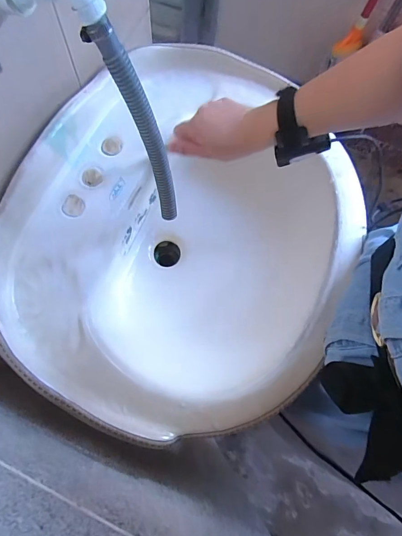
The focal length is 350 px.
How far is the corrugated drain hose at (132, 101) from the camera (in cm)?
34.6
